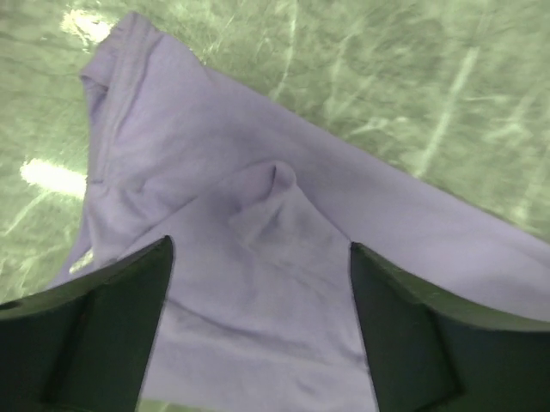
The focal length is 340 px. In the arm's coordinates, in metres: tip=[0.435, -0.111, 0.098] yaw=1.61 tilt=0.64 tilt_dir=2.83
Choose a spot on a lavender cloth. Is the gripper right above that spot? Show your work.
Lavender cloth: at (260, 197)
Spot straight below the gripper: (235, 200)
Gap right in the image ≈ 0.017 m
Gap up in the image ≈ 0.000 m
Image right, in the arm's axes = (cos(yaw), sin(yaw)) = (cos(1.61), sin(1.61)) = (-0.039, 0.999)
Image up, in the arm's axes = (-sin(yaw), cos(yaw)) = (-0.999, -0.039)
Move = gap right * image right + gap up * image up = 0.017 * (-0.039, 0.999) + 0.000 * (-0.999, -0.039) = (-0.001, 0.017) m
Goal = tip + move = (0.435, -0.111) + (-0.001, 0.017) = (0.434, -0.094) m
Distance to move = sqrt((-0.001)^2 + 0.017^2) = 0.017 m
Lined up (within 0.02 m)? 0.017 < 0.02, so yes
